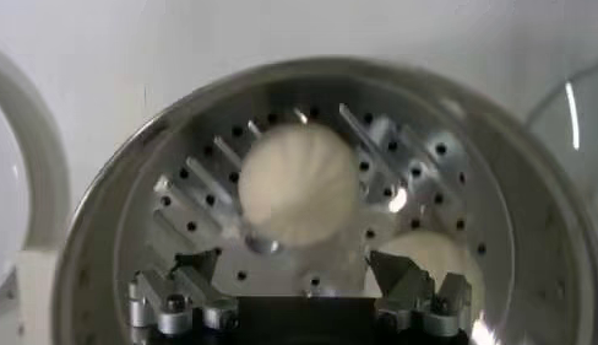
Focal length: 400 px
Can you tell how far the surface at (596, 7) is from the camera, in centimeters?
around 40.8 cm

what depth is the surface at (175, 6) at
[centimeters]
around 37.6 cm

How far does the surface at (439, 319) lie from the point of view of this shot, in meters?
around 0.151 m

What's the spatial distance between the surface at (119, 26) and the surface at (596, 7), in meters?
around 0.469 m

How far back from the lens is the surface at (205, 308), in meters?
around 0.148 m

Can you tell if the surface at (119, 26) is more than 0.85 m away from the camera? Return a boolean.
false

